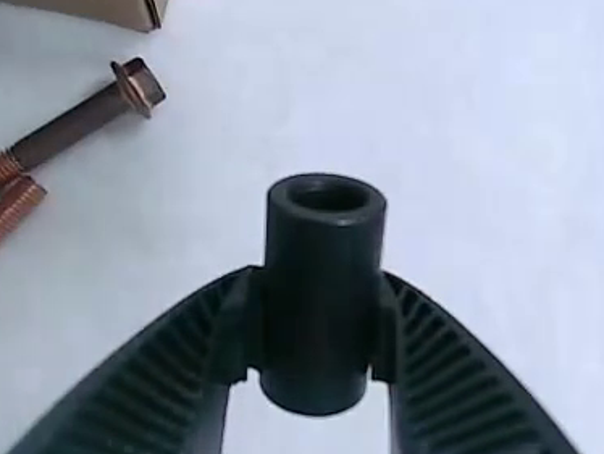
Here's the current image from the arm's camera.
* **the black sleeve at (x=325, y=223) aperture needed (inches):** 0.8
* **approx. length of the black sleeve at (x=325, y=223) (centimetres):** 4.3
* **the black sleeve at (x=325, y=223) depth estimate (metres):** 0.115
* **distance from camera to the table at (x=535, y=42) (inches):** 9.8
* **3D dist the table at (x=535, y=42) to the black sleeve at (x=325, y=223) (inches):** 6.3
